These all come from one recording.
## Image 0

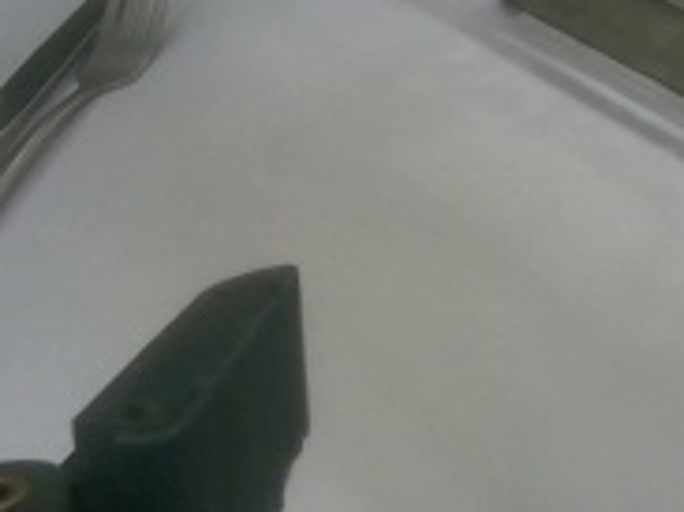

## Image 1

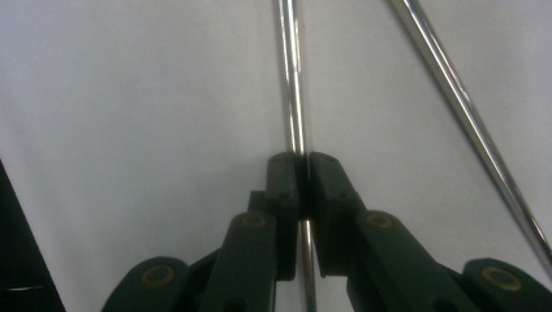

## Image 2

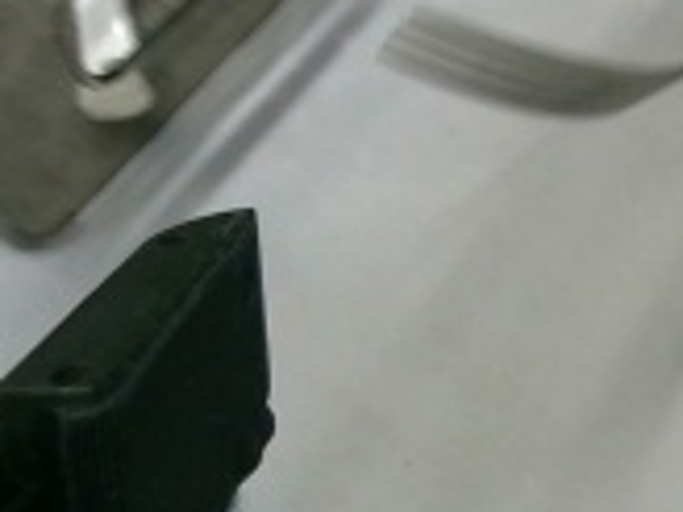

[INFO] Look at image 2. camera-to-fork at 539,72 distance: 25.4 cm.
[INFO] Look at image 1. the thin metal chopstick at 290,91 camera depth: 10.5 cm.
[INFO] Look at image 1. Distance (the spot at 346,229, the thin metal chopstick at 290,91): 5.6 cm.
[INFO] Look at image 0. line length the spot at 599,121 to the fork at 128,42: 16.7 cm.
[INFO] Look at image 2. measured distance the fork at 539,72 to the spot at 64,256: 13.6 cm.
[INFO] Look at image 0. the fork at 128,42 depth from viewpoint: 30.4 cm.
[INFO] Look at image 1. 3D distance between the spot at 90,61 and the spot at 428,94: 12.5 cm.
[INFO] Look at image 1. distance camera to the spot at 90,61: 9.8 cm.
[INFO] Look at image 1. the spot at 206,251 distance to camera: 11.2 cm.
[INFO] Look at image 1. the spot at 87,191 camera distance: 10.5 cm.
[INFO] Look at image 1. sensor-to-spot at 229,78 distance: 10.3 cm.
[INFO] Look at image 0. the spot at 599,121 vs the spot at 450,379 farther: The spot at 599,121.
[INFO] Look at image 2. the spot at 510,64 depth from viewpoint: 25.6 cm.
